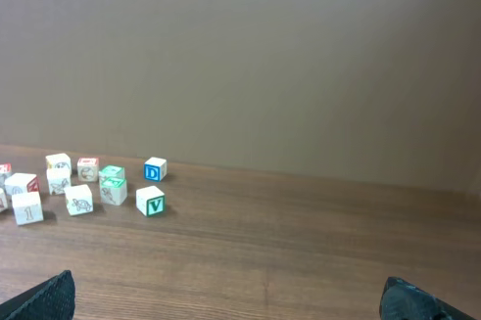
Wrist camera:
> If the green-printed cube at column 115, row 185 and the pale cube at column 25, row 201 traded places, would the green-printed cube at column 115, row 185 then be on the left or right of the pale cube at column 25, row 201 in the photo?
left
> Along the image's horizontal, which way should someone push the green-printed cube at column 115, row 185 to move it toward the pale cube at column 25, row 201, right or left?
left
